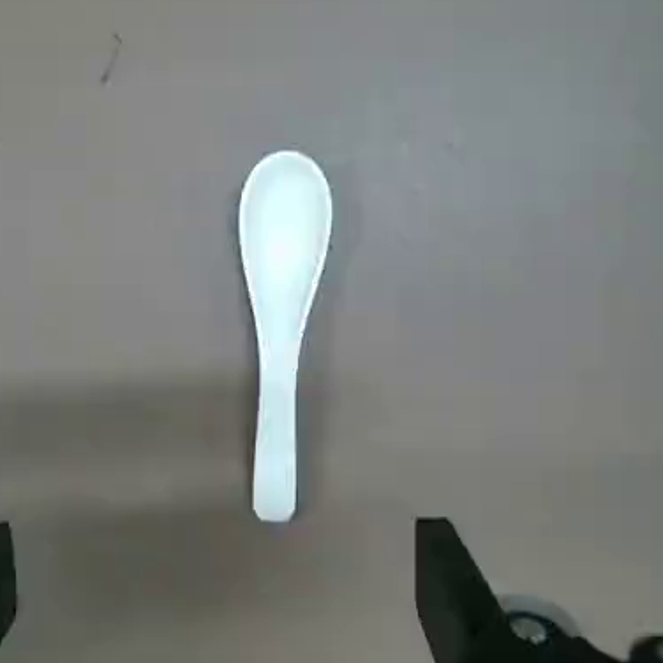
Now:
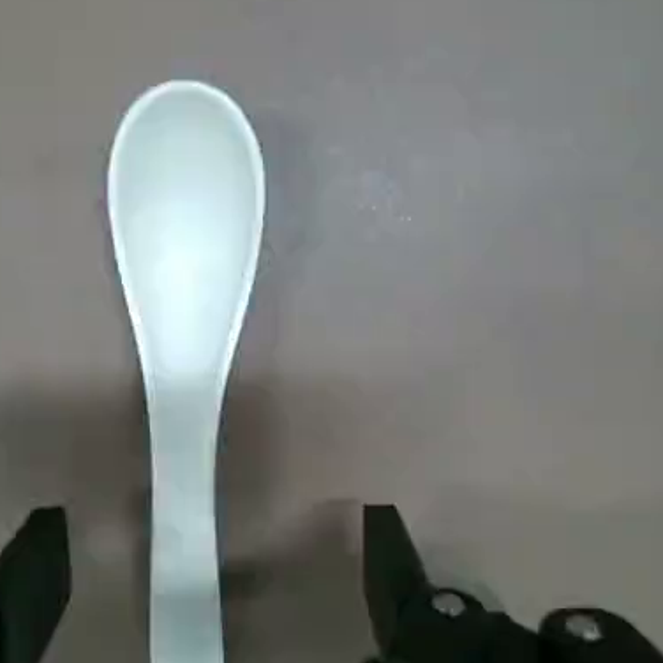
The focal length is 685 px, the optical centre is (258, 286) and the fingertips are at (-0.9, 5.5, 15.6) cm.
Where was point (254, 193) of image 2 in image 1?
[325, 226]
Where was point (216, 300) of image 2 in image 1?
[298, 290]
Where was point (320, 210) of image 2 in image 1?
[366, 232]
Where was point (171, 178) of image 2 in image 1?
[276, 217]
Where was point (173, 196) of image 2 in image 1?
[276, 230]
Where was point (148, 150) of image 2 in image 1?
[263, 198]
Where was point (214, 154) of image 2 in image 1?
[302, 201]
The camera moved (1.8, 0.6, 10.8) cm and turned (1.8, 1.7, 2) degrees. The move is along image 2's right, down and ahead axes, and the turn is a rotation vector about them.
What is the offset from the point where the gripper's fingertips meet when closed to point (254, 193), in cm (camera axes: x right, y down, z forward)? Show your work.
In image 1: (325, 226)
Lens distortion: small
With the camera's turn undone = (325, 226) rotated by (-1.8, -1.7, -2) degrees = (303, 246)
Shift in y = 246 - 193 = 53 px
Pixels from centre = 246 - 286 = -40 px
Depth = (focal length · move down - pixels from centre · move ahead) / shift = (685 · 0.6 - (-40) · 10.8) / 53 = (411 - (-432)) / 53 = 843 / 53 = 15.9 cm
Right of the camera = (x - centre x) · depth / focal length = (254 - 258) · 15.9 / 685 = -0.1 cm
Down from the camera = (y - centre y) · depth / focal length = (193 - 286) · 15.9 / 685 = -2.2 cm
Offset = (right, down, depth) - fingertips = (-0.1, -2.2, 15.9) - (-0.9, 5.5, 15.6) = (0.8, -7.7, 0.3) cm
Would closing now pinch that exact spot? no
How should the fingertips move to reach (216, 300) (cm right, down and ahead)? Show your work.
In image 1: (298, 290)
Lens distortion: small
With the camera's turn undone = (298, 290) rotated by (-1.8, -1.7, -2) degrees = (278, 310)
Shift in x = 278 - 216 = 62 px
Pixels from centre = 278 - 258 = 20 px
Depth = (focal length · move right - pixels from centre · move ahead) / shift = (685 · 1.8 - 20 · 10.8) / 62 = (1233 - 216) / 62 = 1017 / 62 = 16.4 cm
Right of the camera = (x - centre x) · depth / focal length = (216 - 258) · 16.4 / 685 = -1.0 cm
Down from the camera = (y - centre y) · depth / focal length = (300 - 286) · 16.4 / 685 = 0.3 cm
Offset = (right, down, depth) - fingertips = (-1.0, 0.3, 16.4) - (-0.9, 5.5, 15.6) = (-0.1, -5.2, 0.8) cm
Would closing now pinch that exact spot? no
